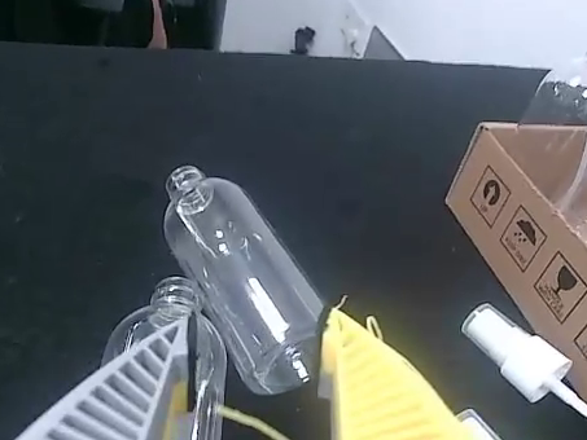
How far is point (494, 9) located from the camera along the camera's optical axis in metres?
1.074

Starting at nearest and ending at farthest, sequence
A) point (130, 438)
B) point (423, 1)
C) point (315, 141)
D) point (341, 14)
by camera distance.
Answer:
point (130, 438)
point (315, 141)
point (423, 1)
point (341, 14)

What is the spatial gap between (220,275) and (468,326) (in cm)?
11.4

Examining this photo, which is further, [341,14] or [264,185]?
[341,14]

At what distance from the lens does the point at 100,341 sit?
0.227 meters

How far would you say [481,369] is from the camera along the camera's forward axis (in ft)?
0.833

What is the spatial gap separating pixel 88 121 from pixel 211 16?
1.429 m

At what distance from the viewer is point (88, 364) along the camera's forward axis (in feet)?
0.716

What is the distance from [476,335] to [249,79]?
0.754ft

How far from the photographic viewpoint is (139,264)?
26.0cm

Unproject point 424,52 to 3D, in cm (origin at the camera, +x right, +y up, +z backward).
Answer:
(27.1, 34.8, -126.4)

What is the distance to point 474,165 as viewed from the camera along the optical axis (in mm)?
311

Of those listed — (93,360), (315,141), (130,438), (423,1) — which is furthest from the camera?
(423,1)

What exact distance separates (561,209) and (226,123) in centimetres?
19.1

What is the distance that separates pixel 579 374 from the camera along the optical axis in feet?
0.850

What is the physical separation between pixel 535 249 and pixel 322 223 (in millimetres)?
102

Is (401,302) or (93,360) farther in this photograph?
(401,302)

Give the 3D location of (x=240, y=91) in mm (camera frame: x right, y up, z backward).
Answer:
(-35, 84, -387)

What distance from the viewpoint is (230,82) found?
392 mm

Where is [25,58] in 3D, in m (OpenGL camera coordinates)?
(-0.165, 0.099, -0.360)

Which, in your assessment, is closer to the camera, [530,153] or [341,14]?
[530,153]

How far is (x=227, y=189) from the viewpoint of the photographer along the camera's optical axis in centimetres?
24.4

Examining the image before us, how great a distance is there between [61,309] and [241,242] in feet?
0.258
